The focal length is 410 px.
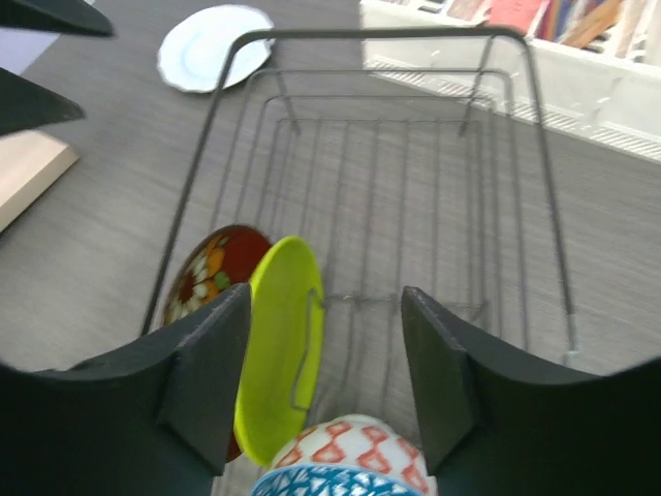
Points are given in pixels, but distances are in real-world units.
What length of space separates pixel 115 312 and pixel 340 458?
0.934 ft

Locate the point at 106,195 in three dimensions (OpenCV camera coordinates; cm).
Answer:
(-25.0, -5.7, 44.6)

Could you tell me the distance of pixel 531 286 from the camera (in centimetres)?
34.5

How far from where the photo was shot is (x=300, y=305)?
0.29 meters

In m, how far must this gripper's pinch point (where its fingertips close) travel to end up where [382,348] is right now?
0.21

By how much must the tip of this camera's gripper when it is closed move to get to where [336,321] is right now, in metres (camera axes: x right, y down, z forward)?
(0.006, 0.047, 0.205)

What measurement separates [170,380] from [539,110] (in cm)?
30.2

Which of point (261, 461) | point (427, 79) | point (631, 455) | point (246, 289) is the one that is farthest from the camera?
point (427, 79)

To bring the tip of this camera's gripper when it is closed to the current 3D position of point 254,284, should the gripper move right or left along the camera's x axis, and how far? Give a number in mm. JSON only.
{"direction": "left", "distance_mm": 40}

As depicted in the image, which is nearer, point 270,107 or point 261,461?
point 261,461

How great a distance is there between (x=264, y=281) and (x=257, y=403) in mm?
70

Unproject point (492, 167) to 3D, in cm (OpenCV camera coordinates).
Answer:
(15.8, -7.8, 39.7)

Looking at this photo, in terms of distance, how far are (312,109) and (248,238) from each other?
0.23 meters

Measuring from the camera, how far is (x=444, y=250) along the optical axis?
369 millimetres

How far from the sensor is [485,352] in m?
0.08

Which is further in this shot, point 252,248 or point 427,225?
point 427,225

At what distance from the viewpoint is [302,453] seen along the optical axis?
0.699 feet

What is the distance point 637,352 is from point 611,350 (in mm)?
19

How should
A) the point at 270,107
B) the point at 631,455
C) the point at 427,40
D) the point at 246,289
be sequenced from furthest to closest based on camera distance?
the point at 270,107, the point at 427,40, the point at 246,289, the point at 631,455

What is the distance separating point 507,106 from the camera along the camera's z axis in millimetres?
411

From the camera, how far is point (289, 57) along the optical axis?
1.631ft

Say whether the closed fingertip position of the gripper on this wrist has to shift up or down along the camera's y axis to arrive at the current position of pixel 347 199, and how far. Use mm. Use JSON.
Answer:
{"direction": "up", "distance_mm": 65}

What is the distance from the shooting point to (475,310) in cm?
34.3

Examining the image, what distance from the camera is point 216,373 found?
4.18 inches

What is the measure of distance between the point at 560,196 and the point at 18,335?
53.6 centimetres

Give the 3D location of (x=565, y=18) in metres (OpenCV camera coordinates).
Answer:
(0.224, -0.220, 0.384)

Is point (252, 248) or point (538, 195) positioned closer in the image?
point (252, 248)
